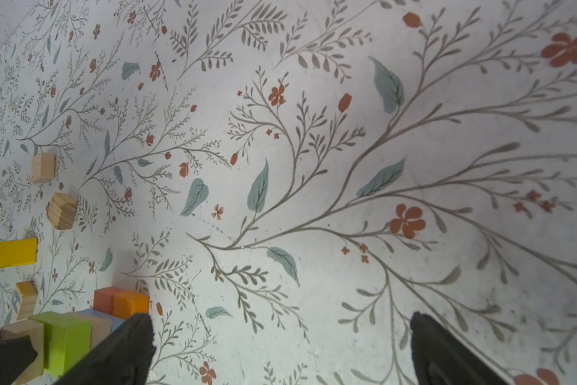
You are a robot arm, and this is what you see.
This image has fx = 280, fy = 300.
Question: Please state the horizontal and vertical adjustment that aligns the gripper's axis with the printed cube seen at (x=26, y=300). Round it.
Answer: The alignment correction needed for the printed cube seen at (x=26, y=300) in the gripper frame is 30 cm to the left and 19 cm down.

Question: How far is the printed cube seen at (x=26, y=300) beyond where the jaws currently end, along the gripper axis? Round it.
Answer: Measured along the approach axis, the fingertips are short of the printed cube seen at (x=26, y=300) by 17 cm.

